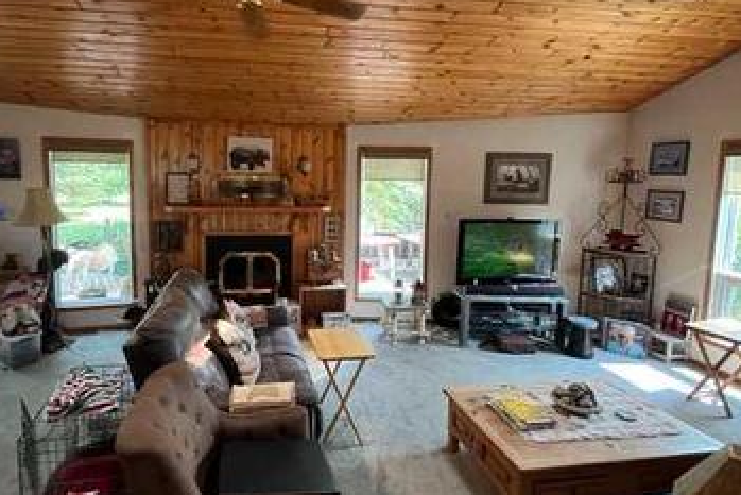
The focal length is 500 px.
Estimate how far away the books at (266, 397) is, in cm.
266.4
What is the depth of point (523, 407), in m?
2.829
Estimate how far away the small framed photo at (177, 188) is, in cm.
547.3
